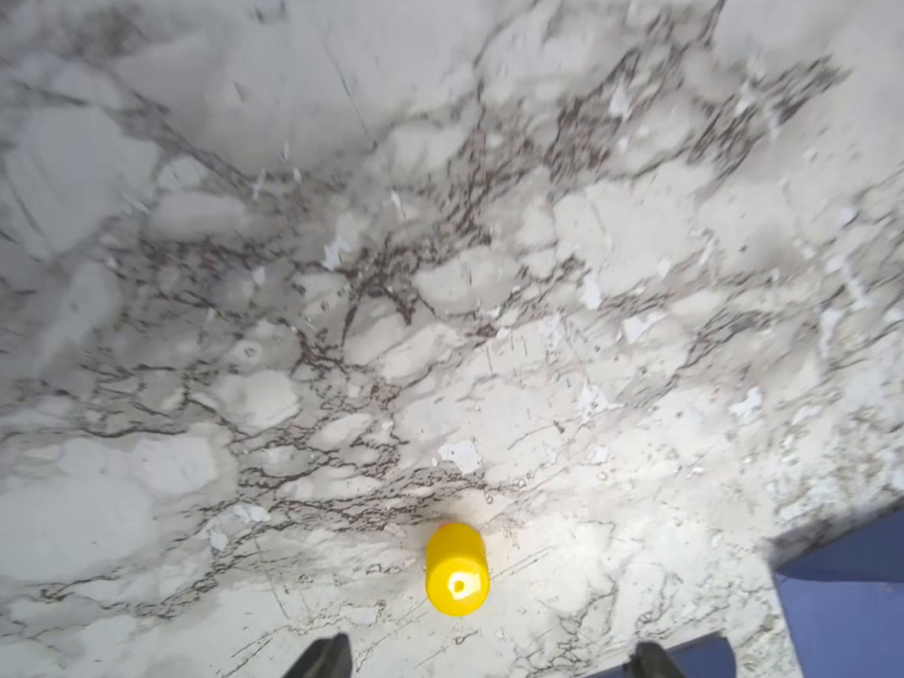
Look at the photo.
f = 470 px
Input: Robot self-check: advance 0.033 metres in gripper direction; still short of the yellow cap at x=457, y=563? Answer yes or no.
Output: yes
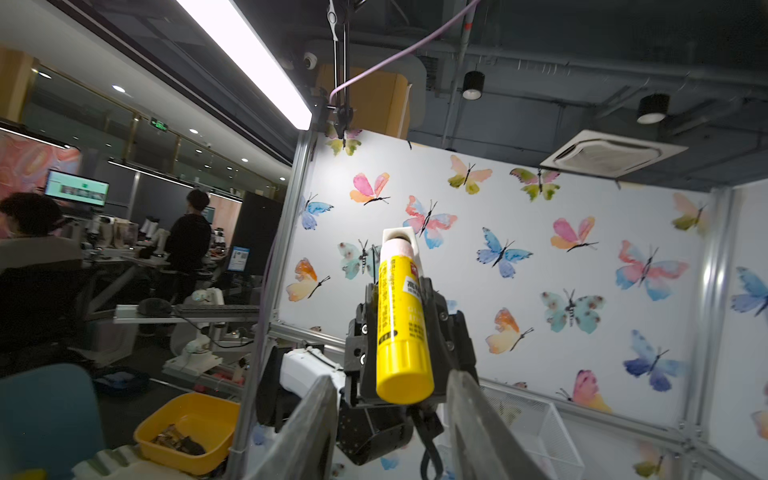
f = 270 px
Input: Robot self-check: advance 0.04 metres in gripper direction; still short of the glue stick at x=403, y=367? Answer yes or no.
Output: no
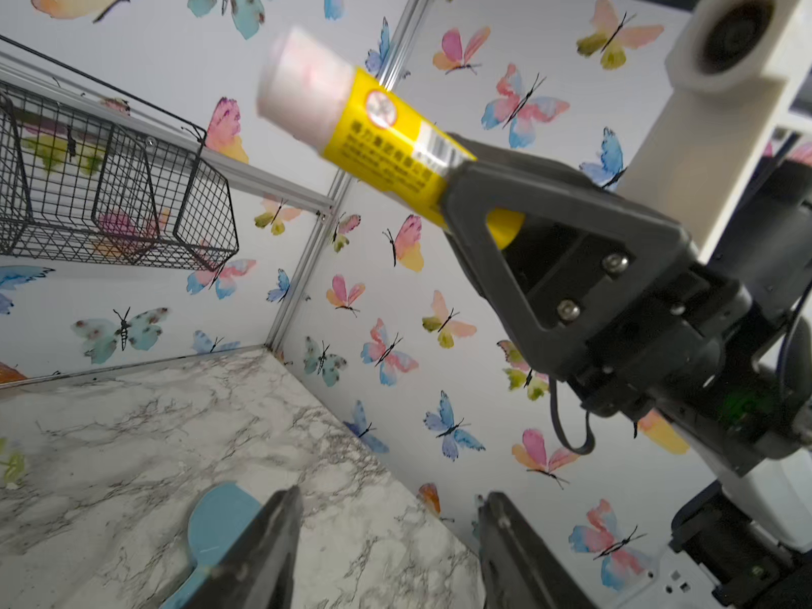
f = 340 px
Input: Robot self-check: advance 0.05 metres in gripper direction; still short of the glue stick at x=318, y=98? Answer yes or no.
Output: no
